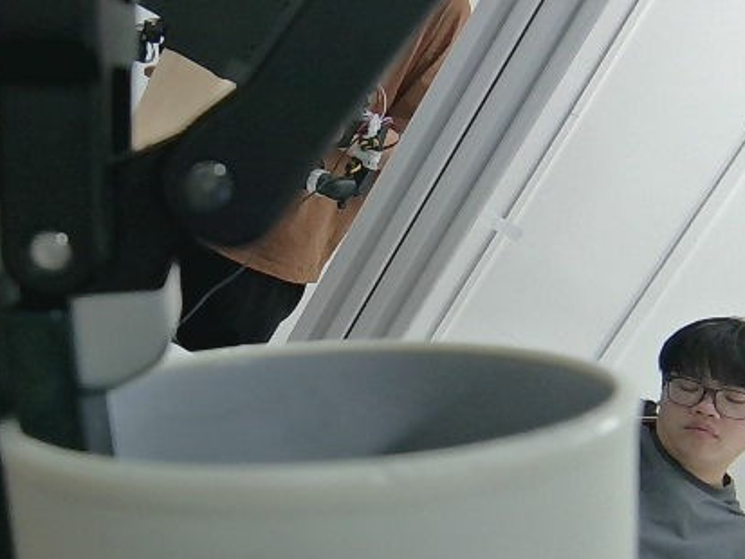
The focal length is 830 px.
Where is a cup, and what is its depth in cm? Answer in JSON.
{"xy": [334, 543], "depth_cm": 8.2}
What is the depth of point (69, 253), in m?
0.095
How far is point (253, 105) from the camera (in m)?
0.090
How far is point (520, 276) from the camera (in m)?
2.337
